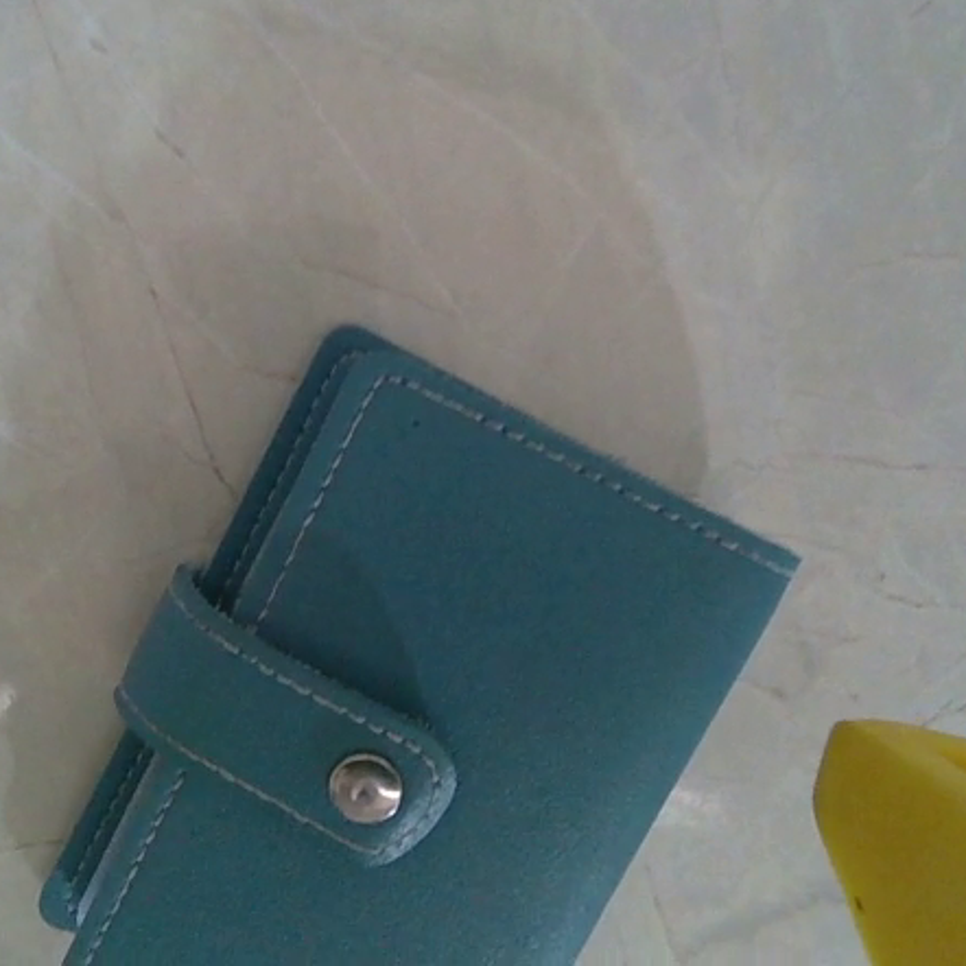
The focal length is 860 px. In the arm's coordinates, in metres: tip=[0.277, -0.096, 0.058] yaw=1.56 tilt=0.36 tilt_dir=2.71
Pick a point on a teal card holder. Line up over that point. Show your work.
Teal card holder: at (567, 641)
Spot straight below the gripper: (361, 695)
Gap right in the picture ≈ 0.029 m
Gap up in the picture ≈ 0.004 m
Picture right, in the arm's axes = (cos(yaw), sin(yaw)) = (cos(1.56), sin(1.56)) = (0.011, 1.000)
Picture up, in the arm's axes = (-sin(yaw), cos(yaw)) = (-1.000, 0.011)
Move = gap right × picture right + gap up × picture up = 0.029 × (0.011, 1.000) + 0.004 × (-1.000, 0.011) = (-0.004, 0.029) m
Goal = tip + move = (0.277, -0.096) + (-0.004, 0.029) = (0.273, -0.067) m
Length of the move = √((-0.004)² + 0.029²) = 0.029 m
Lined up before moving (within 0.02 m)? 0.029 ≥ 0.02, so no
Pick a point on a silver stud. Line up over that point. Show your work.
Silver stud: at (363, 790)
Spot straight below the gripper: (361, 695)
Gap right in the picture ≈ 0.000 m
Gap up in the picture ≈ -0.013 m
Picture right, in the arm's axes = (cos(yaw), sin(yaw)) = (cos(1.56), sin(1.56)) = (0.011, 1.000)
Picture up, in the arm's axes = (-sin(yaw), cos(yaw)) = (-1.000, 0.011)
Move = gap right × picture right + gap up × picture up = 0.000 × (0.011, 1.000) + (-0.013) × (-1.000, 0.011) = (0.013, 0.000) m
Goal = tip + move = (0.277, -0.096) + (0.013, 0.000) = (0.290, -0.096) m
Length of the move = √(0.013² + 0.000²) = 0.013 m
Lined up before moving (within 0.02 m)? 0.013 < 0.02, so yes
